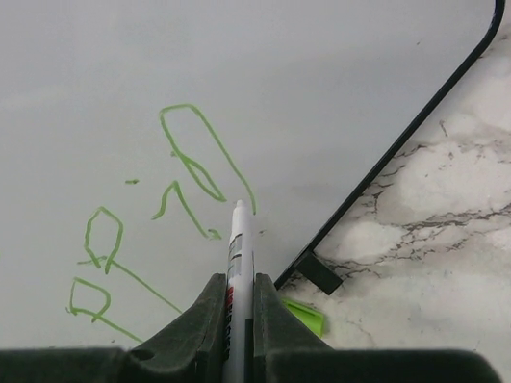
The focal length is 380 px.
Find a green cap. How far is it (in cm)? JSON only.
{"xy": [311, 318], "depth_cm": 24.5}
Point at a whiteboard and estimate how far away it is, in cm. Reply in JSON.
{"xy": [114, 124], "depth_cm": 17.2}
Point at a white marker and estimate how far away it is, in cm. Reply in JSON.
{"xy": [241, 273], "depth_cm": 13.4}
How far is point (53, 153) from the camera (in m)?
0.170
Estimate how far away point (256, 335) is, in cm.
8.8
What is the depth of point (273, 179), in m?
0.202
